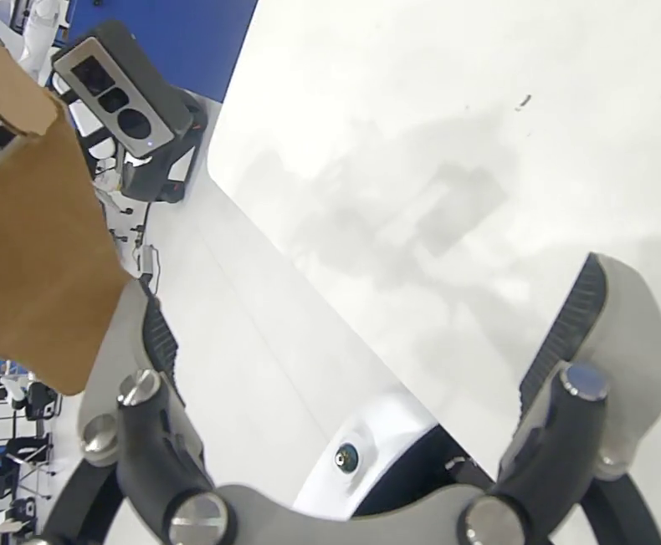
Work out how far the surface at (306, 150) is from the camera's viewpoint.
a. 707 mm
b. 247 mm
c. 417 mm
c.
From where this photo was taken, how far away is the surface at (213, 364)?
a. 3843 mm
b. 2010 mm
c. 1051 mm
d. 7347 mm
b.
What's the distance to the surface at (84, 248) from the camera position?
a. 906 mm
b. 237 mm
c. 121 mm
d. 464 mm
c.
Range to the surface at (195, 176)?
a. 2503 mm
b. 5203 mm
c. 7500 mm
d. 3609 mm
a.
